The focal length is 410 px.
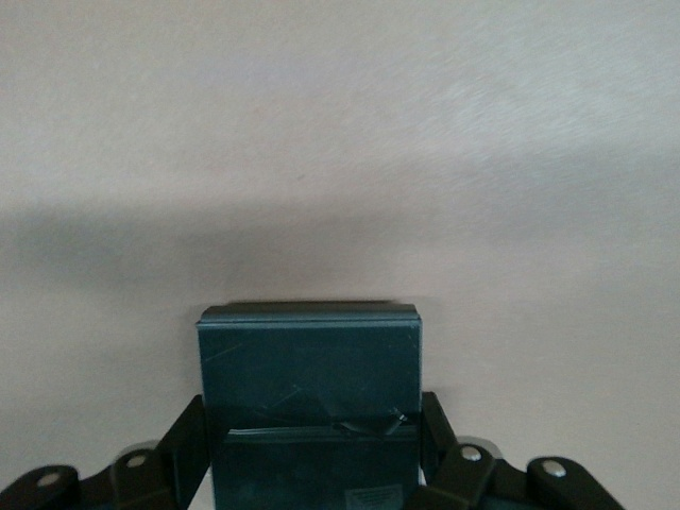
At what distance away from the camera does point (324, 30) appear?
0.429 feet

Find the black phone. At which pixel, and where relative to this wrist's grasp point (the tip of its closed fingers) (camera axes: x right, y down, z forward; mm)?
(308,360), offset (0, -28, -37)

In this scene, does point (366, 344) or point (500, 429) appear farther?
point (500, 429)

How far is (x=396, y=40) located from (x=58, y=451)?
19.3cm

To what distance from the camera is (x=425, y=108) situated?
136mm

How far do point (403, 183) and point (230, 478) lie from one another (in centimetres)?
11.4

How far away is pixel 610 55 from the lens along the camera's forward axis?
133 millimetres

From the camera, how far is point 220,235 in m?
0.142

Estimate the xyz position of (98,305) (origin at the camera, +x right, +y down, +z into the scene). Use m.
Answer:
(-0.087, 0.017, 0.146)

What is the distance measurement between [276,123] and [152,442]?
0.125 m

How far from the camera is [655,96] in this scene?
13.6cm

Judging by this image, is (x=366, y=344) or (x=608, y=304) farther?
(x=608, y=304)

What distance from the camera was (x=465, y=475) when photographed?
10.0 centimetres

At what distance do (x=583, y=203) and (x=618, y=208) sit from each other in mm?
13

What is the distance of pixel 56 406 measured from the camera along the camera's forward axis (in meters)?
0.153

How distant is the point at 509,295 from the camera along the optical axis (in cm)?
14.8

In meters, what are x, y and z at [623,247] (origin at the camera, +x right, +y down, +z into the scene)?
(0.100, -0.003, 0.146)
